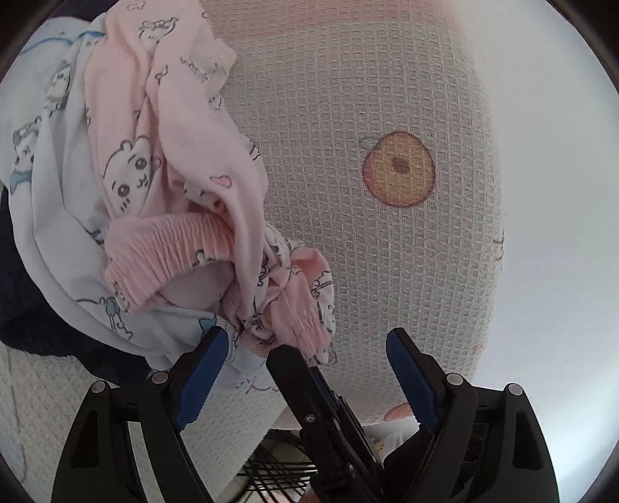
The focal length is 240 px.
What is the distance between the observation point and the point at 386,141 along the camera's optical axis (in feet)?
0.496

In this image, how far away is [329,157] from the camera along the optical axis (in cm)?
17.4

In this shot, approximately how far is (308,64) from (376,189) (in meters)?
0.117

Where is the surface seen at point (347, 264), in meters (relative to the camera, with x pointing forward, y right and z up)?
(0.211, 0.036, -0.002)

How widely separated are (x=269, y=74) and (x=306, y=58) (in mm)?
35

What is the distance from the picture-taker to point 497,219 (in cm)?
14.3

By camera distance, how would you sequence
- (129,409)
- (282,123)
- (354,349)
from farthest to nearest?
(354,349)
(282,123)
(129,409)

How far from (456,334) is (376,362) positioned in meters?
0.095

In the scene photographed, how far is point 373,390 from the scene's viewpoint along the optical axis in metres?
0.253

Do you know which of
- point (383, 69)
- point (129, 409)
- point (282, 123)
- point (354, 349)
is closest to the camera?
point (129, 409)

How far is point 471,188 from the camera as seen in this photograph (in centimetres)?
14.1

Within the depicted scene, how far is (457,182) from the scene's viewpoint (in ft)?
0.472

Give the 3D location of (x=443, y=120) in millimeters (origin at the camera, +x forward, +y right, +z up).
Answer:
(128, 97, 101)

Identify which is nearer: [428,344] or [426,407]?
[426,407]

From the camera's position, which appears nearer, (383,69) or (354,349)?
(383,69)

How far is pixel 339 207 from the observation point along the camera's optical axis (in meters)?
0.190

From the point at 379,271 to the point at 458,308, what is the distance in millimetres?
83

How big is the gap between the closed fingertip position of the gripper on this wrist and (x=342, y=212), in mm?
101

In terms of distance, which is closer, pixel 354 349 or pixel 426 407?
pixel 426 407

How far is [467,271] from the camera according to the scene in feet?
0.551

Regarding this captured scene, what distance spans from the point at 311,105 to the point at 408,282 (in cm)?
16.7

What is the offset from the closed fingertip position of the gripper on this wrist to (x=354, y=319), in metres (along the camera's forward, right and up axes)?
(0.104, 0.048, -0.024)

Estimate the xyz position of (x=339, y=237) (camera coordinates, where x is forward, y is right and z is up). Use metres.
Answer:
(0.202, 0.028, 0.021)

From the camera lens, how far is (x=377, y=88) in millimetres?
134

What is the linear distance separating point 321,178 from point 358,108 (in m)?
0.065

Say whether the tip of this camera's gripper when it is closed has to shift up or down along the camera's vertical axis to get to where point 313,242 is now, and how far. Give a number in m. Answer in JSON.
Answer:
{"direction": "up", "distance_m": 0.052}

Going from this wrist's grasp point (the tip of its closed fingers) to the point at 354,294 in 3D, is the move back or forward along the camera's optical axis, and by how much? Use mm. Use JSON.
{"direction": "forward", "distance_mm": 91}
